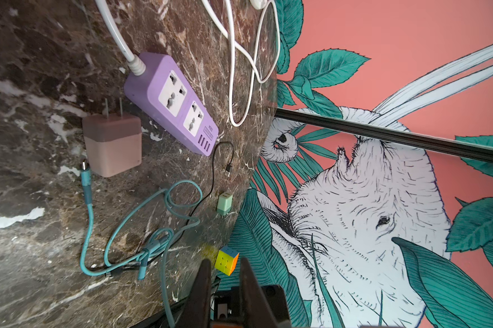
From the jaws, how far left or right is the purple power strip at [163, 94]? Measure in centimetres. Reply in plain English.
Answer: Roughly 6.1 centimetres to the left for the purple power strip at [163, 94].
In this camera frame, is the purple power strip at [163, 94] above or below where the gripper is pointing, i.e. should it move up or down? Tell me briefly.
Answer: Up, in the image.
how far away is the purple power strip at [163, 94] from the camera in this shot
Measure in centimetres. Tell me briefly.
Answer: The depth is 18.6 centimetres.
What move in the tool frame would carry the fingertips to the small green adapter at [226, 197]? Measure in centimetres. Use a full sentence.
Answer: Move the gripper 0.6 centimetres to the right, 20.7 centimetres down and 33.1 centimetres forward.
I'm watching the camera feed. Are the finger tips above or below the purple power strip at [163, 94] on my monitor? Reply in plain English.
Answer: In the photo, the finger tips are below the purple power strip at [163, 94].
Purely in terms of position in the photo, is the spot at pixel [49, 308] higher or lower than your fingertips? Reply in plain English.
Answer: The spot at pixel [49, 308] is lower in the photo.
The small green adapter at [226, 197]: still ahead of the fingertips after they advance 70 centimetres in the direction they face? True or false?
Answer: false
